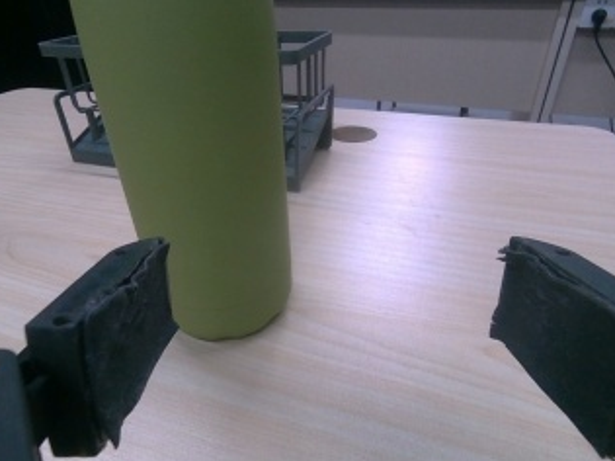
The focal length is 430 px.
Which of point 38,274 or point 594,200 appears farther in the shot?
point 594,200

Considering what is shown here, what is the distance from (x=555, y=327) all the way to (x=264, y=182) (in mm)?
118

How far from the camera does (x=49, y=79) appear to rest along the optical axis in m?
1.054

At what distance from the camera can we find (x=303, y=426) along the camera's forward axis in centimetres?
16.7

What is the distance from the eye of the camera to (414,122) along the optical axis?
0.470 m

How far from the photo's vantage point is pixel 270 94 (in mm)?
161

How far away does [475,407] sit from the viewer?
0.573ft

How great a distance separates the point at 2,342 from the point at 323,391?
159 mm

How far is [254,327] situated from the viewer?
0.205 m

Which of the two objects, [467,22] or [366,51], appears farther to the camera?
[366,51]

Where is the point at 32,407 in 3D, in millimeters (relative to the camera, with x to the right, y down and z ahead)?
(-39, 25, 59)

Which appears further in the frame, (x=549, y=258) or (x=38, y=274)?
(x=38, y=274)

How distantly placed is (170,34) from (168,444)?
0.147 meters

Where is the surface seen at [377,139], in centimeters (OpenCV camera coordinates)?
(7.0, -9.1, 43.0)

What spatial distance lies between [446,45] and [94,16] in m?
1.524

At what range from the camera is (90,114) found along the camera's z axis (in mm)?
375

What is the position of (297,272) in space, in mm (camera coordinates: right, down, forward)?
(-6, 25, 249)

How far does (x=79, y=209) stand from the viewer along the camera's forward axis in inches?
12.38

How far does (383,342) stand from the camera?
204 mm

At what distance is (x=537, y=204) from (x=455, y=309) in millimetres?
142

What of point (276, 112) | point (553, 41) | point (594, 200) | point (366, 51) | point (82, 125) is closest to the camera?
point (276, 112)

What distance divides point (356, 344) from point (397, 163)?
0.713 ft

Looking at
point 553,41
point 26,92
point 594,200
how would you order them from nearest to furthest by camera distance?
point 594,200 < point 26,92 < point 553,41
